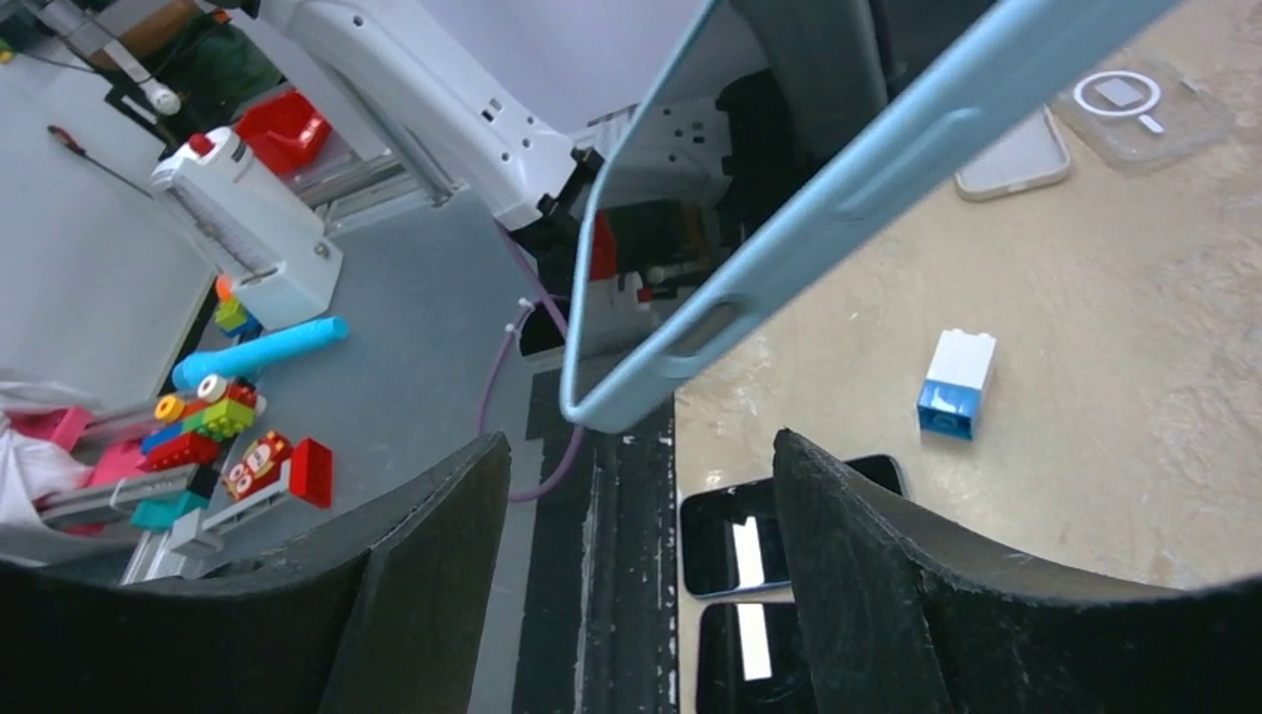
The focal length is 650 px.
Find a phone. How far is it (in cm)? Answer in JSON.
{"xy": [729, 524], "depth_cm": 42.4}
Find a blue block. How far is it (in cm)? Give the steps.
Pixel: (948, 402)
Opposite edges: (942, 433), (953, 383)
Span in pixels = √((953 − 942)² + (433 − 383)²) = 51 px
True span ≈ 3.3 cm
Depth = focal length × true span ÷ span in pixels = 650 × 3.3 ÷ 51 = 42.1 cm
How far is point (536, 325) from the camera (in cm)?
59.7
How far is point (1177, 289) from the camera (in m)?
0.396
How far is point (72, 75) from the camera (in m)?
2.346
